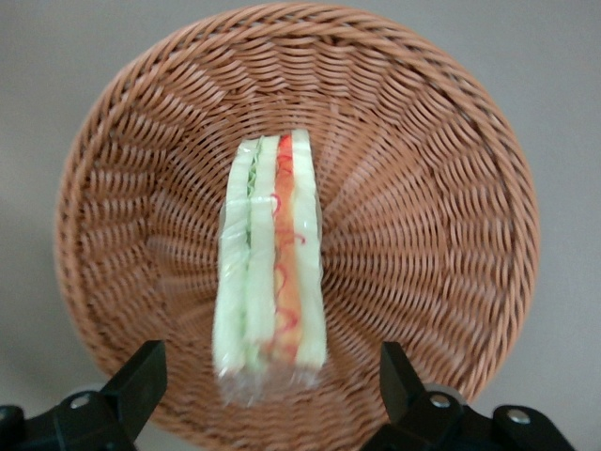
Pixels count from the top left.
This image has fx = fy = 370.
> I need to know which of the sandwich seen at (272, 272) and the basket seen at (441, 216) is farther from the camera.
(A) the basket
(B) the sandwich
(A) the basket
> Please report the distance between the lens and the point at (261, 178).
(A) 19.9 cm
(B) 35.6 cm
(A) 19.9 cm
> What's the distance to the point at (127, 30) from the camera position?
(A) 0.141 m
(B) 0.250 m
(B) 0.250 m
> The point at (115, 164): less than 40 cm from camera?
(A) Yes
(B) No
(A) Yes
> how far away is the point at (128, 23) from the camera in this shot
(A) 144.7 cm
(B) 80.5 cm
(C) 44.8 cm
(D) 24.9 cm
(D) 24.9 cm
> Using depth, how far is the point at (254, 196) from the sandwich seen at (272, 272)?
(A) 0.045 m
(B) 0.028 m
(A) 0.045 m
